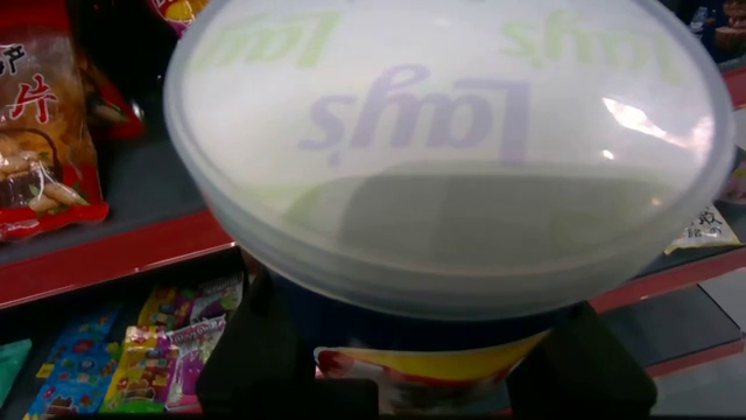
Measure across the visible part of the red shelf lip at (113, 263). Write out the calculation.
Actual size ≈ 3.9 cm
Edge pixels: (107, 238), (118, 278)
Size in pixels = √((118 − 107)² + (278 − 238)²) = 41 px
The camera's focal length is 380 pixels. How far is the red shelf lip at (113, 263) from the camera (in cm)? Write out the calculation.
Depth = focal length × actual size ÷ size in pixels = 380 × 3.9 ÷ 41 = 36.1 cm
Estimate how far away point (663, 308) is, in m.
1.03
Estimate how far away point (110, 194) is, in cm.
37.8
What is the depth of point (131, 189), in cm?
37.9
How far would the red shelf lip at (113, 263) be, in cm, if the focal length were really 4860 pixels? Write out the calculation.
Depth = focal length × actual size ÷ size in pixels = 4860 × 3.9 ÷ 41 = 462.3 cm
